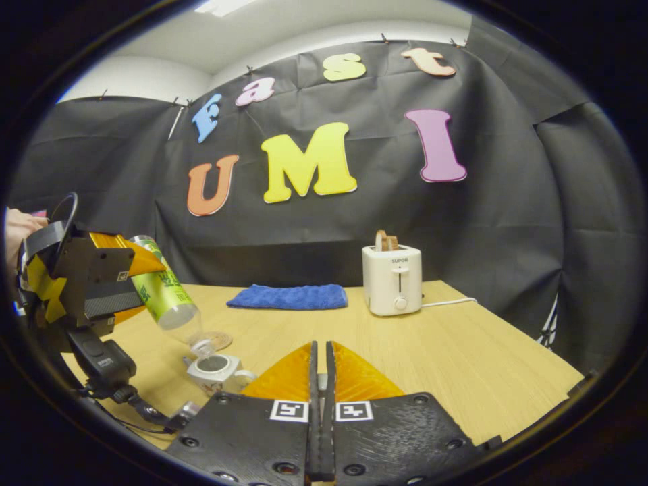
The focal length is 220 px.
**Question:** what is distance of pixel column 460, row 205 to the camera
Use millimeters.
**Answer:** 547

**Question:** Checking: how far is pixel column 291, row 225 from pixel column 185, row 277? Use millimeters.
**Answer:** 650

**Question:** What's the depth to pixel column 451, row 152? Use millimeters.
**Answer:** 514

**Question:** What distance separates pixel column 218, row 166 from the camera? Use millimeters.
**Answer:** 848

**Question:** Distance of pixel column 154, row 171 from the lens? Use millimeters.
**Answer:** 930

